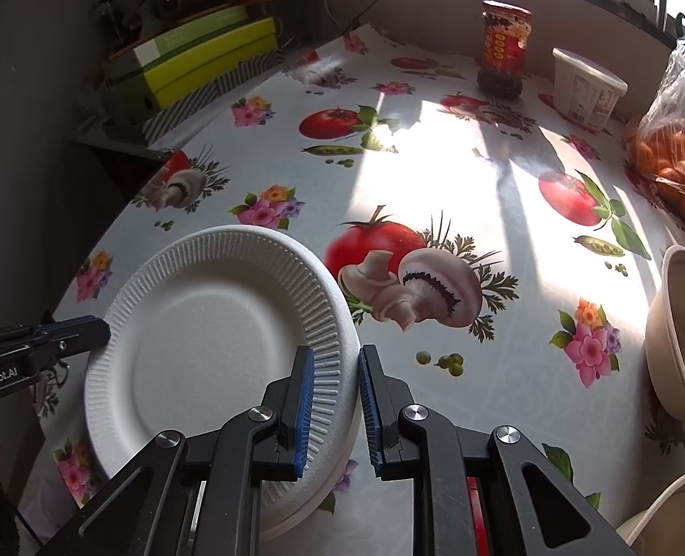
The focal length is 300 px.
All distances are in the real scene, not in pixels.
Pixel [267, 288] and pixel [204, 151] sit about nine inches from each other.
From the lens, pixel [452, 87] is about thirteen inches away.
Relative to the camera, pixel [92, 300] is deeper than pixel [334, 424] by four inches.
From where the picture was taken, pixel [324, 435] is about four inches away.
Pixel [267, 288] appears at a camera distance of six inches.
